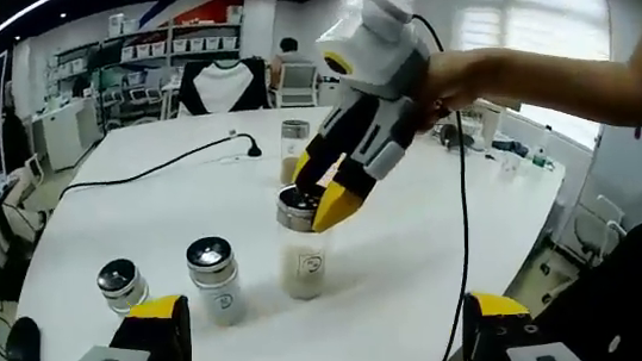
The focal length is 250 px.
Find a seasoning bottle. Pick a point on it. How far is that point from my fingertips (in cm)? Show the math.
Where the fingertips would meet: at (323, 284), depth ≈ 12.4 cm
Seasoning bottle: at (303, 247), depth ≈ 23.0 cm
Ahead = object depth - fingertip depth = 23.0 - 12.4 = 10.6 cm
Right of the fingertips ≈ -2.1 cm
Down from the fingertips ≈ 0.5 cm
Straight-line distance = √(ahead² + right² + down²) = √(10.6² + (-2.1)² + 0.5²) = 10.8 cm
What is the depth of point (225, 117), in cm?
98.9
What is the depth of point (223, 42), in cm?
396.0
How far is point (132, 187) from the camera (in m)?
0.419
